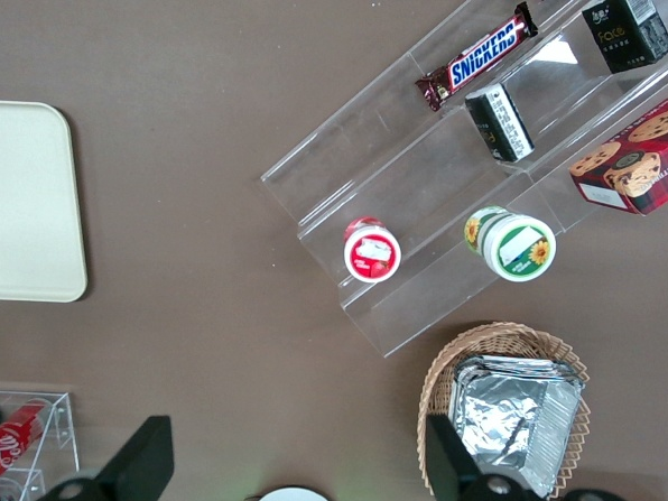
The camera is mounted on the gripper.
Say whether the cookie box seen at (630, 174) is left of the gripper.
No.
wrist camera vertical offset from the tool axis to the cookie box seen at (630, 174)
(Unit: centimeters)
Up: 10.4 cm.
how far in front of the tool tip is the cookie box seen at (630, 174), along the approach
(Unit: centimeters)
20.1 cm.
